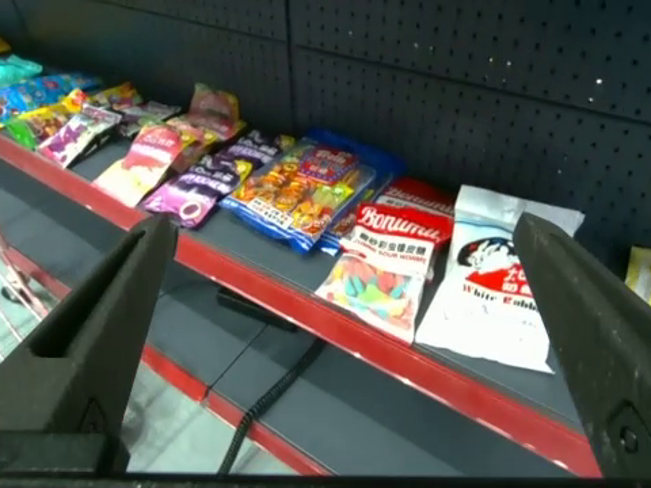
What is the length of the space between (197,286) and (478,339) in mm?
743

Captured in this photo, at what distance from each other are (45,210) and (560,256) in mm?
1410

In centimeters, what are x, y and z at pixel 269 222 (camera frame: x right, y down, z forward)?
(-7.4, -2.7, 58.9)

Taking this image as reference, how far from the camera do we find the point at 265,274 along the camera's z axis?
570mm

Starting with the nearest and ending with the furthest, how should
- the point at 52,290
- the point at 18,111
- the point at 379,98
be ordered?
the point at 379,98 → the point at 18,111 → the point at 52,290

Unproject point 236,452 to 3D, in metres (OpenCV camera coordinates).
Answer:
(-0.165, 0.386, 0.824)

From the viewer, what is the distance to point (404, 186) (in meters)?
0.677

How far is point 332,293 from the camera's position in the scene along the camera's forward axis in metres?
0.529

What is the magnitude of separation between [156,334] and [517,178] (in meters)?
0.781

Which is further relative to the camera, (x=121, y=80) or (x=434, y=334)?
(x=121, y=80)

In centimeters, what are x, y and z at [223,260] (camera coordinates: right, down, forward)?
(-13.7, 2.3, 59.6)

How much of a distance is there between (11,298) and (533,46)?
126.4 centimetres

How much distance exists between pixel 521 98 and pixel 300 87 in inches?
13.16

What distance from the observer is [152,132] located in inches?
29.39

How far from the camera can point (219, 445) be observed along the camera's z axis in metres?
0.903

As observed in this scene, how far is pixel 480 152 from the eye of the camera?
0.625 m

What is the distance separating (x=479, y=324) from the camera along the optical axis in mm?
489

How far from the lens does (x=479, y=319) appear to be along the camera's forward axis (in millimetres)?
490

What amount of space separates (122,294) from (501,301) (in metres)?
0.467

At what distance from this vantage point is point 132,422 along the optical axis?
0.950 metres

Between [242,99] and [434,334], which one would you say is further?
[242,99]

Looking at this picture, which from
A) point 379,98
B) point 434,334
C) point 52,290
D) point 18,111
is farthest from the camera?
point 52,290
